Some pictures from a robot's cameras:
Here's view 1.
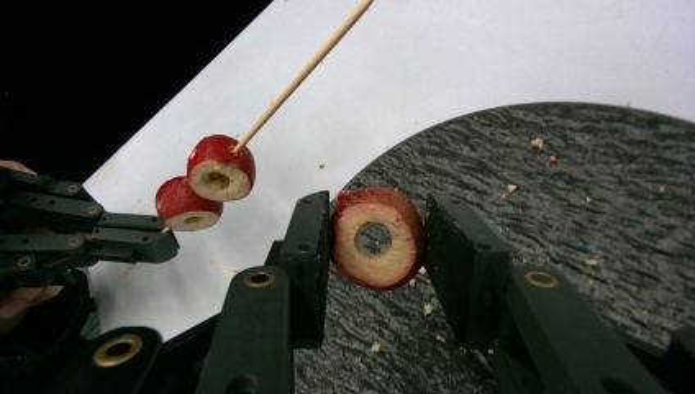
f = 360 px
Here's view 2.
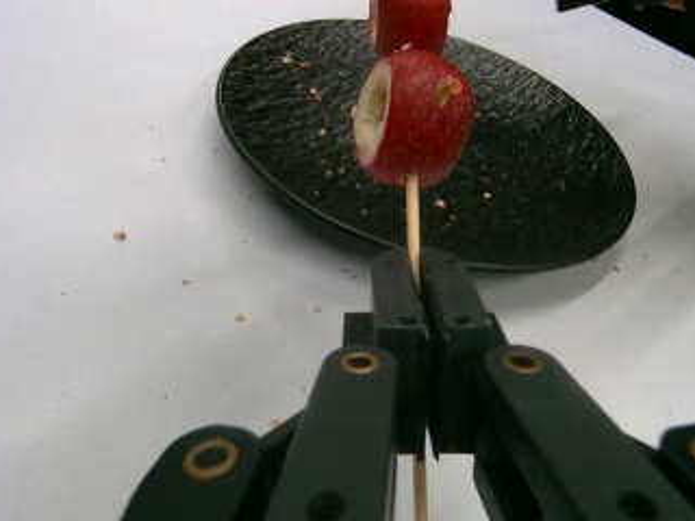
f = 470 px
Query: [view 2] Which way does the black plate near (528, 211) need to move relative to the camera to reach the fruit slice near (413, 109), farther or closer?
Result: closer
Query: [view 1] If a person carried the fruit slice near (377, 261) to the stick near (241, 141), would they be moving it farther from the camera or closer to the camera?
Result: farther
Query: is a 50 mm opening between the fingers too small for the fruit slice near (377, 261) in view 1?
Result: No
